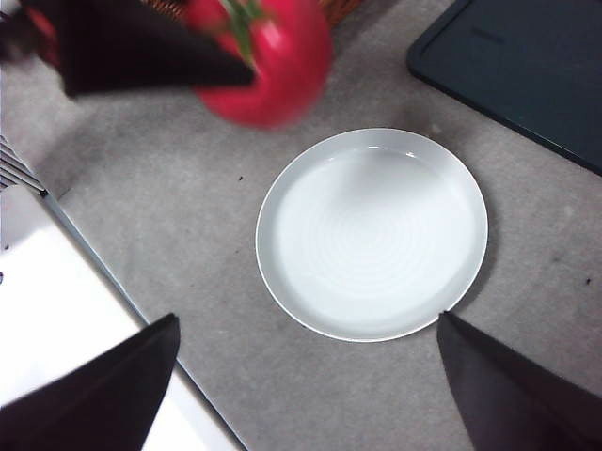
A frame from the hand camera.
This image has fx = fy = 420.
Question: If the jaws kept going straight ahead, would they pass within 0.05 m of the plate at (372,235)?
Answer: no

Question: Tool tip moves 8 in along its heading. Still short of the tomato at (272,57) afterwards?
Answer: no

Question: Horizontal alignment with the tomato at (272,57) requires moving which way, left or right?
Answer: left

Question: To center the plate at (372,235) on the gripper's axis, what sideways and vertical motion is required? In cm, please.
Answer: right 5.3 cm, then down 6.4 cm

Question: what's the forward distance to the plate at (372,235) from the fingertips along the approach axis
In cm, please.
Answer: 22.0 cm

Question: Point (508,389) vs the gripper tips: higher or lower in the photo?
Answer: lower

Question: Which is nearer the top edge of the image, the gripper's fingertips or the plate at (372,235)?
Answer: the plate at (372,235)

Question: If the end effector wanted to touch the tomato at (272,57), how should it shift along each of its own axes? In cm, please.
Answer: left 1.7 cm, then up 7.3 cm, then forward 9.6 cm

